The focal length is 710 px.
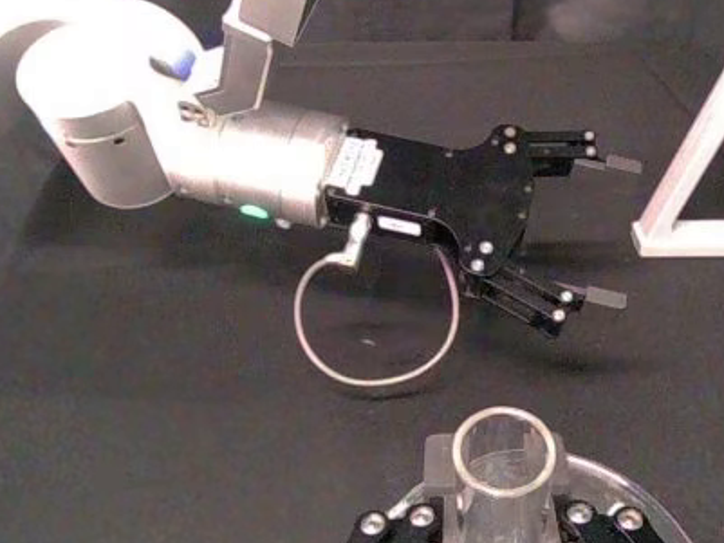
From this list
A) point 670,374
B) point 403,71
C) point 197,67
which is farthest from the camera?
point 403,71

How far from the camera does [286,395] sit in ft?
1.30

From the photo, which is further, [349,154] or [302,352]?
[302,352]

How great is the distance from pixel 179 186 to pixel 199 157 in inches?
0.92

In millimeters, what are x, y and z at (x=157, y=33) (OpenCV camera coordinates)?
(-104, -123, 370)

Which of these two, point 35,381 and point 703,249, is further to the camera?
point 703,249

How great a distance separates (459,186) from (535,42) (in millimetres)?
456

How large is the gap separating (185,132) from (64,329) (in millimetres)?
170

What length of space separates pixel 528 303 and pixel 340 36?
1.650ft

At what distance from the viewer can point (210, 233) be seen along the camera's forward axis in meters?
0.50

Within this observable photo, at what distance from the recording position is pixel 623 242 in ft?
1.57

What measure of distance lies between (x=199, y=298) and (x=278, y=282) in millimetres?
49

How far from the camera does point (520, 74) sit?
2.209 feet

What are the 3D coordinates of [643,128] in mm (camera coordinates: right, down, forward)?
(244, -124, 590)

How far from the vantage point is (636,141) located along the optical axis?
576 mm

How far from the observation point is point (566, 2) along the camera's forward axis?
71.4 centimetres

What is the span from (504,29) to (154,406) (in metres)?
0.53

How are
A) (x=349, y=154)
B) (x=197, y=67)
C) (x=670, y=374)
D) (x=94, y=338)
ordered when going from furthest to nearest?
(x=94, y=338), (x=670, y=374), (x=349, y=154), (x=197, y=67)

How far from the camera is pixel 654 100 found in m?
0.63

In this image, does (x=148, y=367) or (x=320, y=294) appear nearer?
(x=148, y=367)

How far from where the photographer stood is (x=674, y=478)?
348 mm

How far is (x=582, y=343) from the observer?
1.359 ft

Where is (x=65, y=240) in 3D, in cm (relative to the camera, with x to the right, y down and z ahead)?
(-19.9, -2.2, 50.4)
